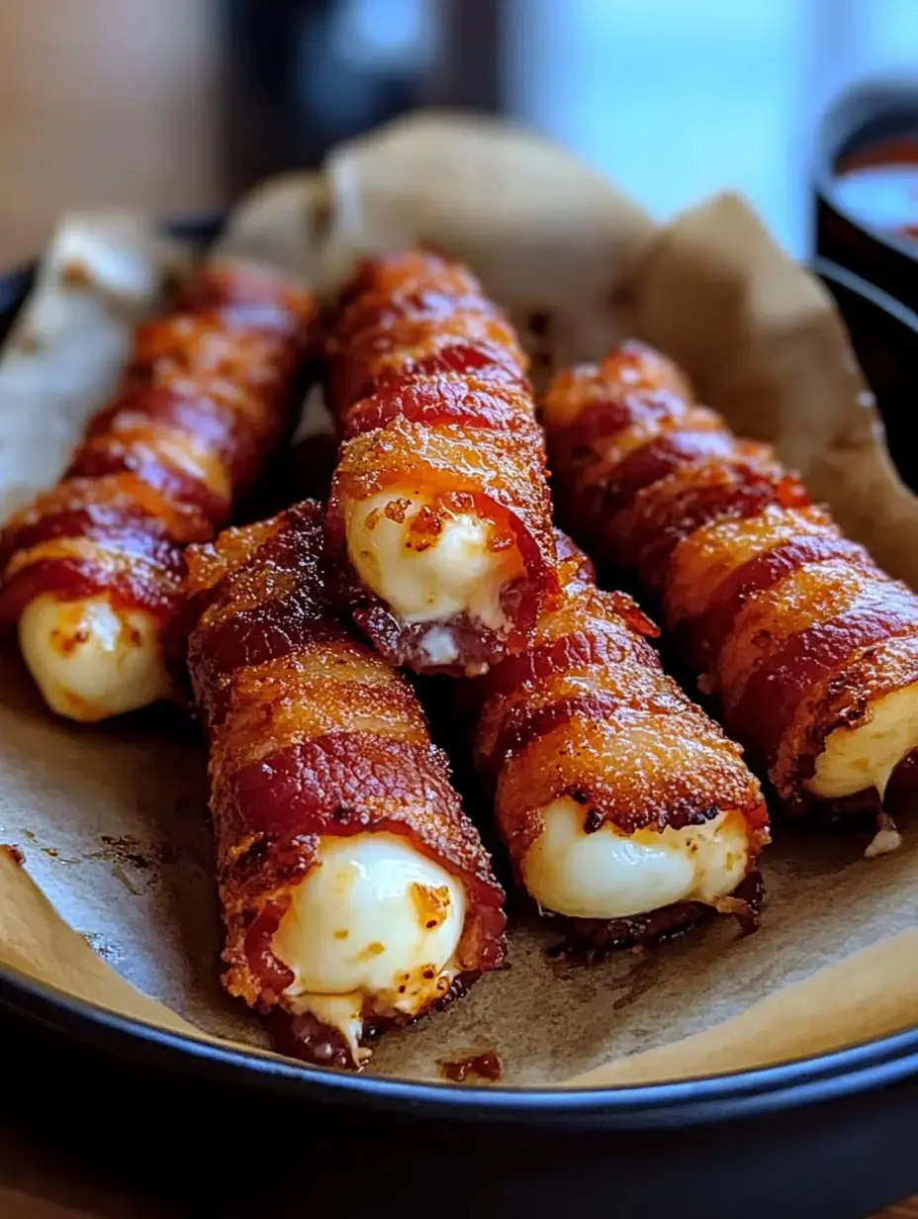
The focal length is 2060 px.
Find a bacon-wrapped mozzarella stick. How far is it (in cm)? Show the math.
Location: (329, 804)
Edge pixels: (251, 526), (388, 1019)
Span in pixels = √((388 - 251)² + (1019 - 526)²) = 512 px
Actual span ≈ 6.0 cm
Distance from the camera = focal length × actual span / span in pixels = 2060 × 6.0 / 512 = 24.1 cm
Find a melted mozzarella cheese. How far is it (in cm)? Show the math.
Location: (371, 933)
Edge pixels: (320, 1018), (417, 852)
Span in pixels = √((417 - 320)² + (1018 - 852)²) = 192 px
Actual span ≈ 2.2 cm
Distance from the camera = focal length × actual span / span in pixels = 2060 × 2.2 / 192 = 23.6 cm
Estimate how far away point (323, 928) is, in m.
0.233
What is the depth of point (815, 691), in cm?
26.3
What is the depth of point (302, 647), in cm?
26.3
